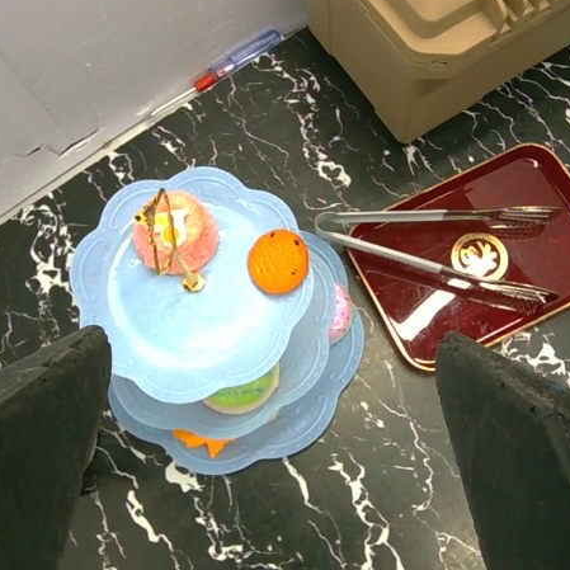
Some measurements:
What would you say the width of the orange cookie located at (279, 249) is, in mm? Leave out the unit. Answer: 40
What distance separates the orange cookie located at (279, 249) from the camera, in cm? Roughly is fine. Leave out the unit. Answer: 36
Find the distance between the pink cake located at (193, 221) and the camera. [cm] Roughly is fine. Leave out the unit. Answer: 35
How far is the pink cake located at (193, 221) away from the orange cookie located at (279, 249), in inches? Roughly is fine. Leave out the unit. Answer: 2
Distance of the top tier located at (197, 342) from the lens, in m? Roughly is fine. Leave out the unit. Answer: 0.35
